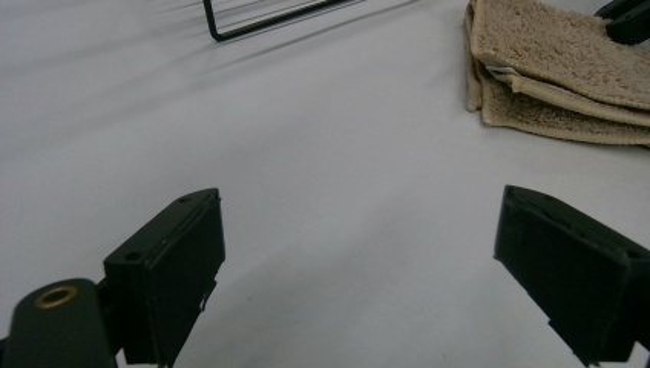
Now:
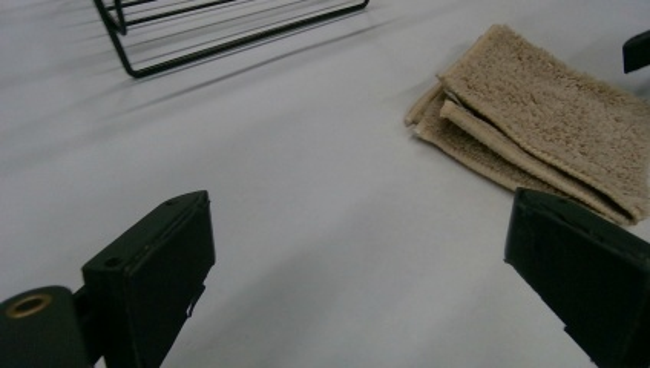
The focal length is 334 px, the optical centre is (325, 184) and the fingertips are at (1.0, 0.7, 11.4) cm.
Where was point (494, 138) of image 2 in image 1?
[567, 97]
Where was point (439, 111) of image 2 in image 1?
[511, 87]
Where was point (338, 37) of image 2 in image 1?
[396, 5]
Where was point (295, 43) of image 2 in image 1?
[357, 11]
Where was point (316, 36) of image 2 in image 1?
[377, 4]
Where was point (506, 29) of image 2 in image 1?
out of view
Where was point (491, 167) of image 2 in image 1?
[569, 129]
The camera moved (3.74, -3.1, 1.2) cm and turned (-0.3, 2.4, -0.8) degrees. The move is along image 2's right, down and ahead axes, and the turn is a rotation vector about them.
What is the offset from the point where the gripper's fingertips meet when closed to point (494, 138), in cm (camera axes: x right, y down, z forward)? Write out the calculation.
In image 1: (567, 97)
Lens distortion: small
Corrected for the turn = (567, 97) rotated by (0.3, -2.4, 0.8) degrees = (548, 101)
Parallax in x = 548 − 494 = 54 px
Pixels from centre = 548 − 325 = 223 px
Depth = (focal length × move right − pixels from centre × move ahead) / parallax = (334 × 3.74 − 223 × 1.2) / 54 = (1249.16 − 267.6) / 54 = 981.56 / 54 = 18.2 cm
Right of the camera = (x − centre x) × depth / focal length = (494 − 325) × 18.2 / 334 = 9.2 cm
Down from the camera = (y − centre y) × depth / focal length = (138 − 184) × 18.2 / 334 = -2.5 cm
From the fingertips = (right, down, depth) − fingertips = (9.2, -2.5, 18.2) − (1.0, 0.7, 11.4) = (8.2, -3.2, 6.8) cm
Between the fingers? no
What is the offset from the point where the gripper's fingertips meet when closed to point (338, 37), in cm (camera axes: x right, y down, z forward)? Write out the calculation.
In image 1: (396, 5)
Lens distortion: small
Corrected for the turn = (396, 5) rotated by (0.3, -2.4, 0.8) degrees = (384, 5)
Parallax in x = 384 − 338 = 46 px
Pixels from centre = 384 − 325 = 59 px
Depth = (focal length × move right − pixels from centre × move ahead) / parallax = (334 × 3.74 − 59 × 1.2) / 46 = (1249.16 − 70.8) / 46 = 1178.36 / 46 = 25.6 cm
Right of the camera = (x − centre x) × depth / focal length = (338 − 325) × 25.6 / 334 = 1.0 cm
Down from the camera = (y − centre y) × depth / focal length = (37 − 184) × 25.6 / 334 = -11.3 cm
From the fingertips = (right, down, depth) − fingertips = (1.0, -11.3, 25.6) − (1.0, 0.7, 11.4) = (0.0, -12.0, 14.2) cm
Between the fingers? no
